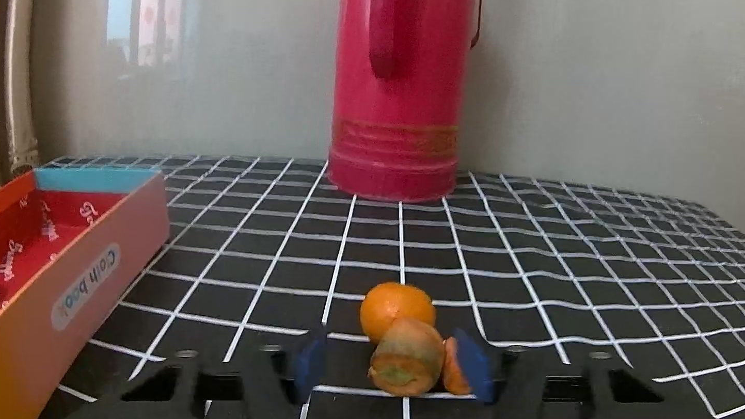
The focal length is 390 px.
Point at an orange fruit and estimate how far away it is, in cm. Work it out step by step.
Location: (389, 302)
Edges: (360, 319), (429, 298)
Size in pixels = √((429 - 360)² + (319 - 298)²) = 72 px
Physical size ≈ 3.6 cm
Depth = focal length × physical size / size in pixels = 390 × 3.6 / 72 = 19.5 cm
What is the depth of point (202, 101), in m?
0.468
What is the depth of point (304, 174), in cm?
43.6
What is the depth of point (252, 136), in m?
0.492
